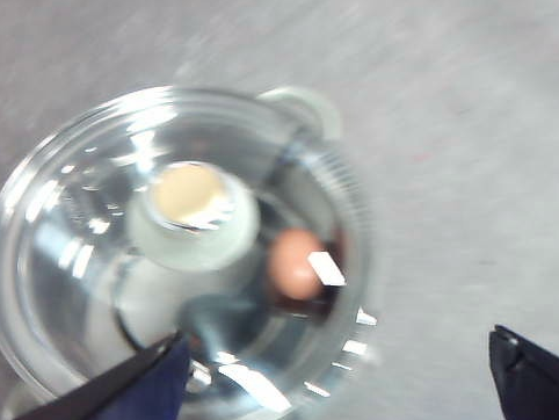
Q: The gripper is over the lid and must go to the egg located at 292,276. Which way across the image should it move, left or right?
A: Right.
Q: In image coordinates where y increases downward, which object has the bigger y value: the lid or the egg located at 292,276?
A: The egg.
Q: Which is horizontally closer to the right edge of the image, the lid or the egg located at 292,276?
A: The egg.
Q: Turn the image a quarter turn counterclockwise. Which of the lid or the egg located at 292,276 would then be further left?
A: The lid.
